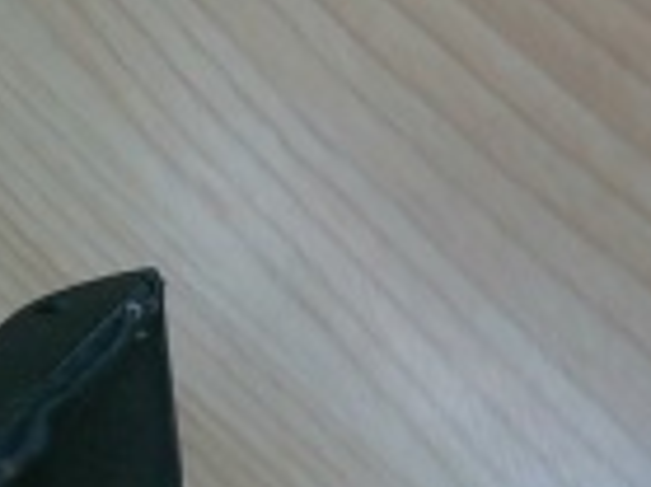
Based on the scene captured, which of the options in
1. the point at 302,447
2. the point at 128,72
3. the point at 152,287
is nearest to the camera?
the point at 152,287

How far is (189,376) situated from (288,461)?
0.061 feet

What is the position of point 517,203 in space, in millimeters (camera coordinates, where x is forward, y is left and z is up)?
(150, -29, 6)

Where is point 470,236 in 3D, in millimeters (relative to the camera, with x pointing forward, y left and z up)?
(149, -22, 1)

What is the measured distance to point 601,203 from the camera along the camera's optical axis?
14.9cm

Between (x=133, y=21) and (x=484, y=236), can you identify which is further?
(x=133, y=21)

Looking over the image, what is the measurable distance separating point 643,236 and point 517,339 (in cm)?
2.5

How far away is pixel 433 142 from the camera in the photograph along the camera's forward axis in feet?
0.518

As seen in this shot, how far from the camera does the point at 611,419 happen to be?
5.19 inches

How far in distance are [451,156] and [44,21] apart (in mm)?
73

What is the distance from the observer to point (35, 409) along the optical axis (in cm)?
7.5

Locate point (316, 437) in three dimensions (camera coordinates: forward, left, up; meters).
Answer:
(0.136, 0.001, -0.026)

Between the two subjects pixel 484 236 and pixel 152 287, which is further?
pixel 484 236

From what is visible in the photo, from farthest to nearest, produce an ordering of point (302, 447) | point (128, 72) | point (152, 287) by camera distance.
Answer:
point (128, 72)
point (302, 447)
point (152, 287)

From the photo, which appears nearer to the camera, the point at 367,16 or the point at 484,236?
the point at 484,236

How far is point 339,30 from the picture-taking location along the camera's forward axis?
17.2cm

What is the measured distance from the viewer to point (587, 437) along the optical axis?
13.1cm

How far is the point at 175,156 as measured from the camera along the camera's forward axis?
16.2cm

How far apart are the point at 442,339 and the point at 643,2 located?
7.2 cm

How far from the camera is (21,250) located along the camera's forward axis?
157 millimetres

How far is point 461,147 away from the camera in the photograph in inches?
6.18
